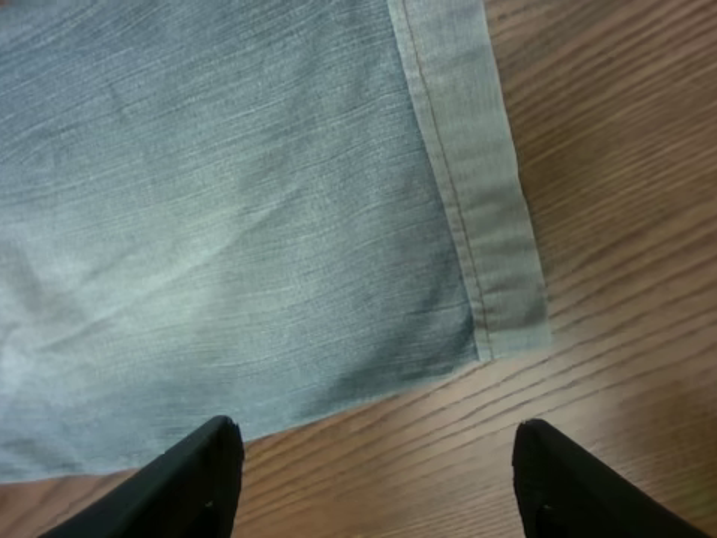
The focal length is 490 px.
- How far do I need to slide sideways to line up with the denim located at x=219, y=236? (in millimeters)
= left: 78
